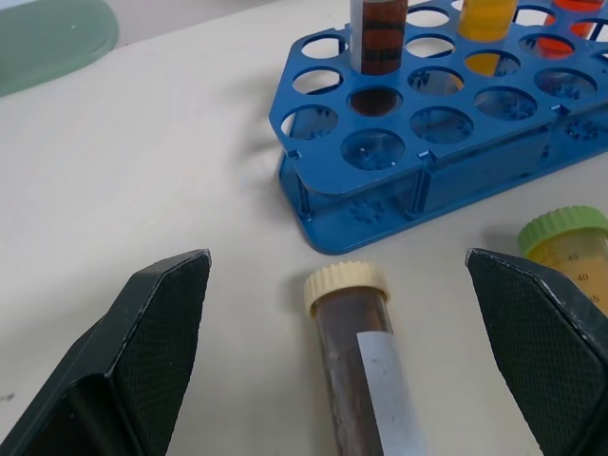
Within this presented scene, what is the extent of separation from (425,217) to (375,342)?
8.3 cm

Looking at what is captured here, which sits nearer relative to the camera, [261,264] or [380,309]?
[380,309]

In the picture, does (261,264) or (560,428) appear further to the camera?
(261,264)

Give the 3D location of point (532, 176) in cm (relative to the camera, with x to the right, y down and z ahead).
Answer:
(12.3, -2.9, 20.2)

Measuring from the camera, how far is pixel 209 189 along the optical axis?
223 mm

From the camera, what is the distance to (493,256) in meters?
0.092

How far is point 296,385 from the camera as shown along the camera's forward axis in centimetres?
14.9

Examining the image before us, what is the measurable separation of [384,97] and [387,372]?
139 millimetres

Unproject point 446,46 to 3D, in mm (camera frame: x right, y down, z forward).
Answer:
(90, -116, 236)

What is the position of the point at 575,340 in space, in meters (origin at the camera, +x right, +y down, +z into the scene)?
(0.045, 0.018, 0.062)

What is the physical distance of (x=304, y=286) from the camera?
0.163m

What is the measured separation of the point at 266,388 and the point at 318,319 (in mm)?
34

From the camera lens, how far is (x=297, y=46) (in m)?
0.230

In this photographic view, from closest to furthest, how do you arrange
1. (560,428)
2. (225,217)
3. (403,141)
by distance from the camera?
(560,428)
(403,141)
(225,217)

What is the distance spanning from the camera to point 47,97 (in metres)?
0.312

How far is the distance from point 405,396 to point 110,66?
0.358 meters

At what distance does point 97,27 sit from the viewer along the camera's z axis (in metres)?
0.388

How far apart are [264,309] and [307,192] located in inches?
2.27

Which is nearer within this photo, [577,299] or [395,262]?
[577,299]

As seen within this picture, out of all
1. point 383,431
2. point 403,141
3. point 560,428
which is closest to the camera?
point 560,428

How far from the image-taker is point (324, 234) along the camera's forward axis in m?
0.192

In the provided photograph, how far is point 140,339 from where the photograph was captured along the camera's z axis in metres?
0.064

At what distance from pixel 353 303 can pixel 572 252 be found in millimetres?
91
